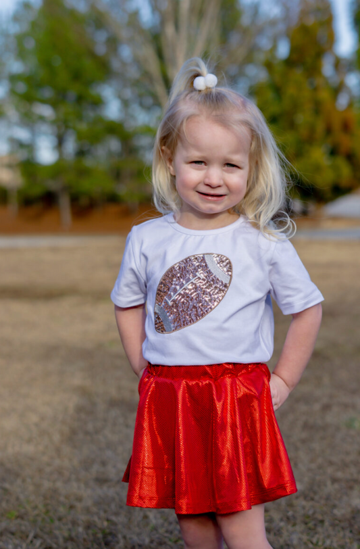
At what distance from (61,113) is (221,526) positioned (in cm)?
2211

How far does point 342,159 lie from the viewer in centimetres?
2019

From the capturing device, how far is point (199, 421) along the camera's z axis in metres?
1.42

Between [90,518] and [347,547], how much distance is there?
1.00 m

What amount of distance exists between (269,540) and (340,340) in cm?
300

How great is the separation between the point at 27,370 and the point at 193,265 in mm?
3018

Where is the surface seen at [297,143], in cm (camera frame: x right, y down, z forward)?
(416, -462, 1975)

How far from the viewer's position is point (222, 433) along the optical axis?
139 cm

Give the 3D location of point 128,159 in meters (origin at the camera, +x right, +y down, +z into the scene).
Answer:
(-2.15, -4.80, 23.44)

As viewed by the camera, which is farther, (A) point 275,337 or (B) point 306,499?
(A) point 275,337

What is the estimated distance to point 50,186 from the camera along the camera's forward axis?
76.0 feet

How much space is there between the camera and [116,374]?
4.05 meters

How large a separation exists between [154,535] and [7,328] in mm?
3801

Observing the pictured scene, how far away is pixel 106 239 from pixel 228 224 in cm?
1545

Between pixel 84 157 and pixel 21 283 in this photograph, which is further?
pixel 84 157

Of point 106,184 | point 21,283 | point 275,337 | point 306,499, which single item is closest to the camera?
point 306,499

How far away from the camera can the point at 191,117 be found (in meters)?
1.47

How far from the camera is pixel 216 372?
4.75 feet

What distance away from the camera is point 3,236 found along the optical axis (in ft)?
61.0

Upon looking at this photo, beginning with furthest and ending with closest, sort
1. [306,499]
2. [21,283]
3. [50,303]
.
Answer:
[21,283] > [50,303] > [306,499]

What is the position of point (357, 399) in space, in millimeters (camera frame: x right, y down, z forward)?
(1104, 779, 3471)

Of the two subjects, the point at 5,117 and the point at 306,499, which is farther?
the point at 5,117

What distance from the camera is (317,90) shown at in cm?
1975
